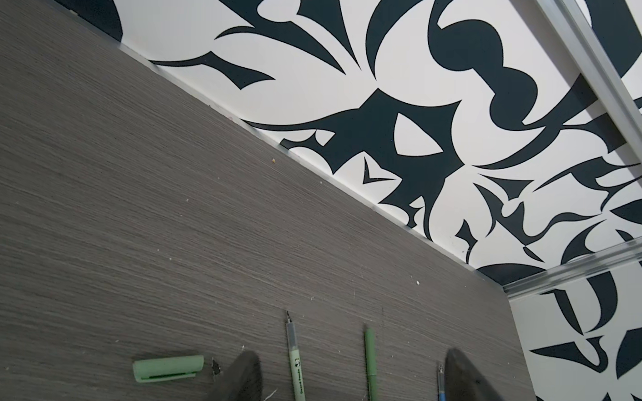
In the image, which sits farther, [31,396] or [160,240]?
[160,240]

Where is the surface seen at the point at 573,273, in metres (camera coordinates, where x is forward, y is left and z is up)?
(0.743, -0.663, -0.181)

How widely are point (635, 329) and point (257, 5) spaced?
95.7 cm

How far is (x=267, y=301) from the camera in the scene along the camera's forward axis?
394 mm

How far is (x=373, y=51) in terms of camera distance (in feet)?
1.425

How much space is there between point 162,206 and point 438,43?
0.413m

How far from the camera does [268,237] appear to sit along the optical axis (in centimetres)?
43.9

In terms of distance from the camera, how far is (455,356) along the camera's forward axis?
89mm

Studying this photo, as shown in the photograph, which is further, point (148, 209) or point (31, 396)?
point (148, 209)

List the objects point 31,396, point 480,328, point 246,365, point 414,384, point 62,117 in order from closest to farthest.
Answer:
point 246,365, point 31,396, point 62,117, point 414,384, point 480,328

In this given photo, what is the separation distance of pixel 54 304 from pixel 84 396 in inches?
2.98

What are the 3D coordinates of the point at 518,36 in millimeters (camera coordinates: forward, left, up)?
(392, -274, 211)

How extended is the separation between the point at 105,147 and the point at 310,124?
290 millimetres

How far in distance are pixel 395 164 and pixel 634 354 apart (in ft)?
2.141

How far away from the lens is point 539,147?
20.40 inches

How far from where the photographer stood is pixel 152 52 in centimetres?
47.4

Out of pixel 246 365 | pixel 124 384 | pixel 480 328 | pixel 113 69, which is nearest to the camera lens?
pixel 246 365

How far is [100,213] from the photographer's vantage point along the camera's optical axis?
1.094 feet

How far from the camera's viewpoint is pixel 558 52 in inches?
15.72

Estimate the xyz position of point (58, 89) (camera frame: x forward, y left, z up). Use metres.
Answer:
(0.366, 0.291, 0.116)

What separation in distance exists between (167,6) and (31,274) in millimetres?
336

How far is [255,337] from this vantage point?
0.365 meters
